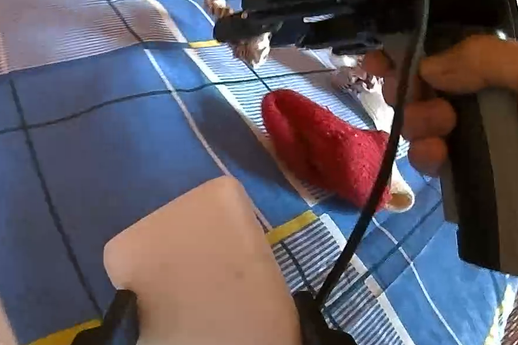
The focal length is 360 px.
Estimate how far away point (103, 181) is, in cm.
17.3
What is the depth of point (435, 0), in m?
0.091
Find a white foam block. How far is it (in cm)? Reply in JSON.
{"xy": [220, 330], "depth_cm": 10.3}
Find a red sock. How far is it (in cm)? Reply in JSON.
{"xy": [338, 157], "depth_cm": 19.3}
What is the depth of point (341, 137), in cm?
19.5
